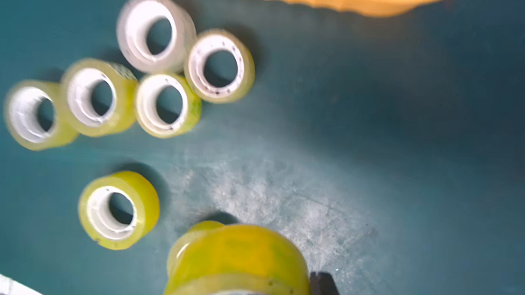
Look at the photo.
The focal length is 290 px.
Prompt: Is the yellowish roll at (87,72) more or less of a hazard to an arm working on the left side of the view than to one on the right?
Response: more

Prompt: With pixel columns counted from the left edge, is the yellowish roll at (87,72)'s column minus the centre column positive or negative?
Response: negative

Prompt: Hooking the tape roll at (115,235) and towing it leftward across the picture would take it which way, away from the centre or toward the centre?
Response: away from the centre

Prompt: Pulling the tape roll at (115,235) toward the side edge of the photo it's closest to: left or right?
Response: left

